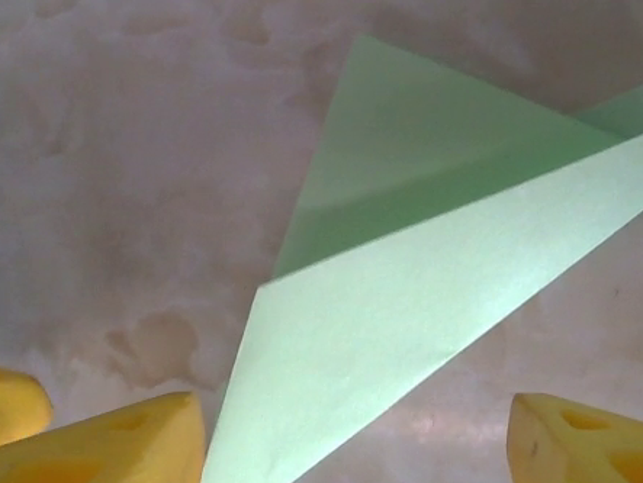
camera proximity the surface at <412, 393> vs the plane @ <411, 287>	The plane @ <411, 287>.
